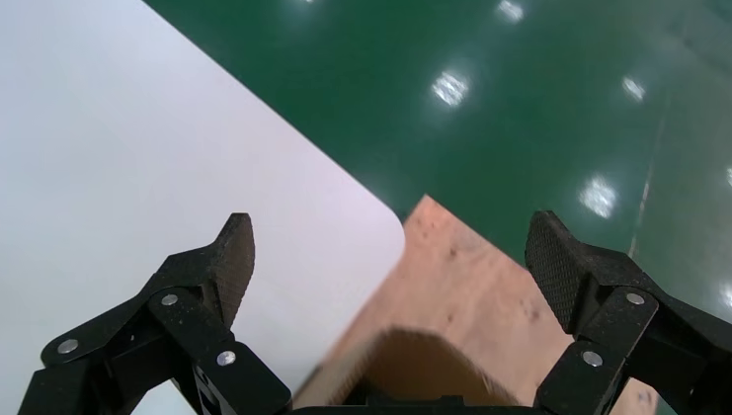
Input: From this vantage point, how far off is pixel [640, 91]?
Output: Depth: 27.2 in.
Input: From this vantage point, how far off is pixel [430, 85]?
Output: Depth: 24.1 in.
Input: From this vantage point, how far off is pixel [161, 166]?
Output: Depth: 18.4 in.
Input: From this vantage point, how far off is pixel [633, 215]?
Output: Depth: 23.8 in.
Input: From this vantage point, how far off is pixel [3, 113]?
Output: Depth: 17.6 in.
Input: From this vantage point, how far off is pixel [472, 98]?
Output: Depth: 24.4 in.
